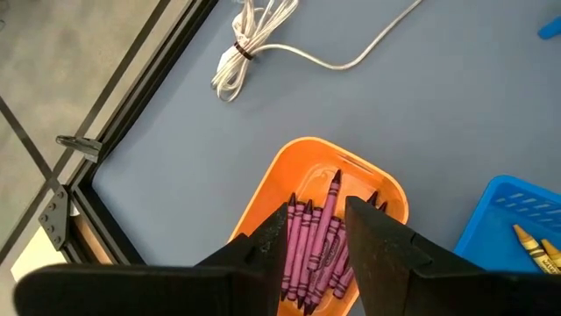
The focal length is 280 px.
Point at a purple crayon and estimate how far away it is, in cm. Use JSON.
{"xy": [336, 183], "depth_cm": 25.3}
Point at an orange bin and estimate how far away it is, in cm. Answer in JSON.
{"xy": [307, 162], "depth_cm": 25.0}
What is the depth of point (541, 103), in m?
0.214
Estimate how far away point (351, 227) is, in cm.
9.4
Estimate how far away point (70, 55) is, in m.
1.670
